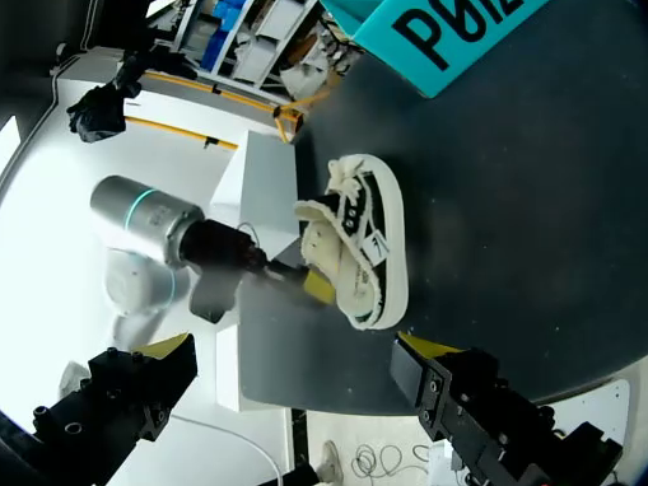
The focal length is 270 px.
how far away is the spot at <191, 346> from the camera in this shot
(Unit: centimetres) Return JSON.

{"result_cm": 9.8}

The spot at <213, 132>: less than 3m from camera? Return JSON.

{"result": true}

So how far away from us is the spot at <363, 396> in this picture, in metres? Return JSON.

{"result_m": 0.339}

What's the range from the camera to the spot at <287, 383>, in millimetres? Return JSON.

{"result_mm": 510}

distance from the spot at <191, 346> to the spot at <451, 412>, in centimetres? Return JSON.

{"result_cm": 10.2}

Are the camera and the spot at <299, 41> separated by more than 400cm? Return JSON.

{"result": false}

